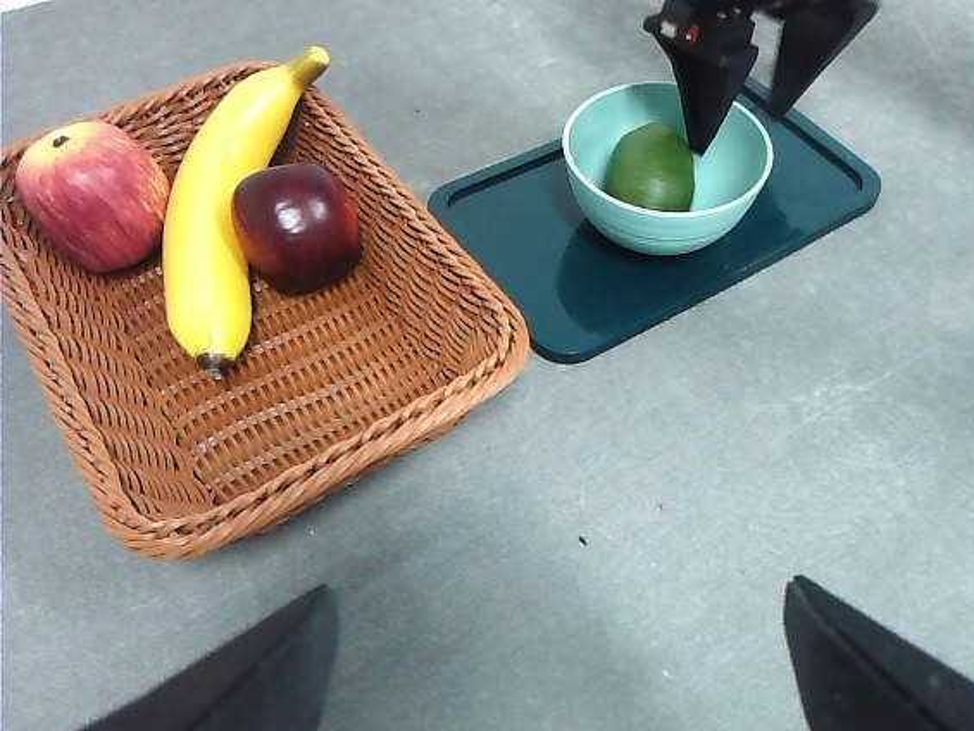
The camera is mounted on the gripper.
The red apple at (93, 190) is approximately 2.6 inches in width.
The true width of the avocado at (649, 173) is 2.0 inches.
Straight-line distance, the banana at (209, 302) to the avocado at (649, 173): 9.8 inches.
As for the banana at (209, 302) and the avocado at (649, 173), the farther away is the avocado.
